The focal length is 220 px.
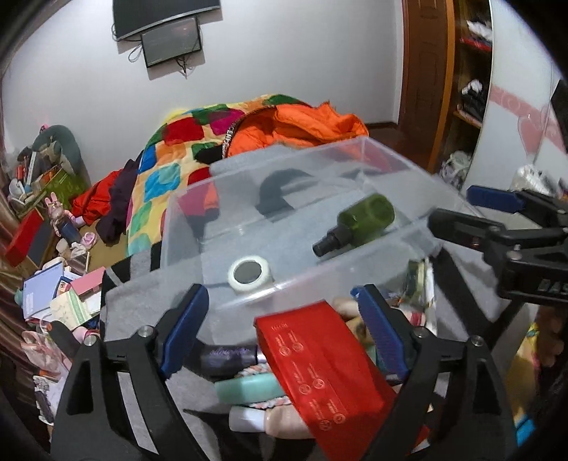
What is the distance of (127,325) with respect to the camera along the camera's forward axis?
0.179 metres

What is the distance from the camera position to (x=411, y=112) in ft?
5.851

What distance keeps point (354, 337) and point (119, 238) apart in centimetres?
88.0

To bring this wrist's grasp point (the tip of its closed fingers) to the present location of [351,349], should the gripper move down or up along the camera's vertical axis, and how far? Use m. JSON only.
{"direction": "down", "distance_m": 0.039}

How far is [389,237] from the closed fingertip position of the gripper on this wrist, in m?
0.078

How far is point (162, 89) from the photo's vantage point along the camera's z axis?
3.743ft

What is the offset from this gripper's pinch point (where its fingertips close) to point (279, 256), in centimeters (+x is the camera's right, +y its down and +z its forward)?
(-0.5, -0.5, 10.4)

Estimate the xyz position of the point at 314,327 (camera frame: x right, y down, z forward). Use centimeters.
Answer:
(2.0, 6.3, 12.9)

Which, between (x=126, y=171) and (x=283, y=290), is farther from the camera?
(x=126, y=171)

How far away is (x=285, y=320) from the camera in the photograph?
0.440 feet

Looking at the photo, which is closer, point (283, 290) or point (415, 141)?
point (283, 290)

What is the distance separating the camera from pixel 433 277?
0.594 feet

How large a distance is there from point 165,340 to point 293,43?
75.19 inches

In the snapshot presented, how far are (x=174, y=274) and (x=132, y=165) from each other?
969 millimetres

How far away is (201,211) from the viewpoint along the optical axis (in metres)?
0.247

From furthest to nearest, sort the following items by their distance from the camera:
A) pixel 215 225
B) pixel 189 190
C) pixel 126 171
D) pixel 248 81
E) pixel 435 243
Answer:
pixel 248 81 > pixel 126 171 > pixel 215 225 > pixel 189 190 > pixel 435 243

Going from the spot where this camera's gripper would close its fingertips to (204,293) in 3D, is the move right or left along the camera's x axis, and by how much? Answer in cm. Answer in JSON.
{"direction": "left", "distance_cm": 4.1}

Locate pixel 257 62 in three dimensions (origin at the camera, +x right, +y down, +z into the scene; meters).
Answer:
(-0.197, -1.255, 1.281)

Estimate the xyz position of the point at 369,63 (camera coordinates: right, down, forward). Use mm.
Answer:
(827, -1603, 1536)

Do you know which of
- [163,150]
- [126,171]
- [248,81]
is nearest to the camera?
[163,150]

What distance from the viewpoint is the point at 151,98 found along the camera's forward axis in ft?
3.766

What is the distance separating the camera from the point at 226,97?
1402 mm

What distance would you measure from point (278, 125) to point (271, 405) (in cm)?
52.9

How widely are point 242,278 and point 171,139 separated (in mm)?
684

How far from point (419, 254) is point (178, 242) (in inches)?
9.26

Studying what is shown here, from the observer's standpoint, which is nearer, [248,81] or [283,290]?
[283,290]

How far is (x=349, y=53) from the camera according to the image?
141.6cm
